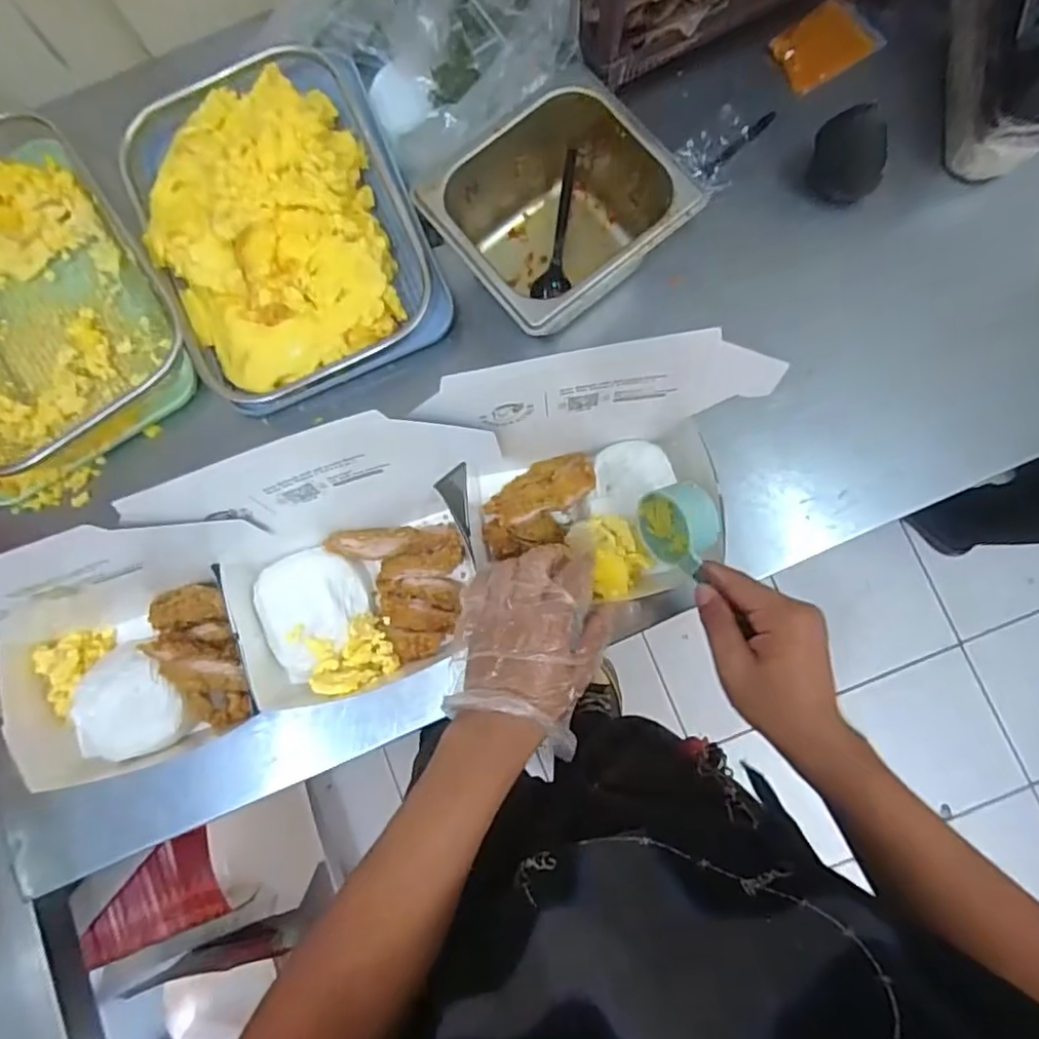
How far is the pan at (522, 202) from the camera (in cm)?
52.5
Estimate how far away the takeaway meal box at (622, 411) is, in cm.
46.2
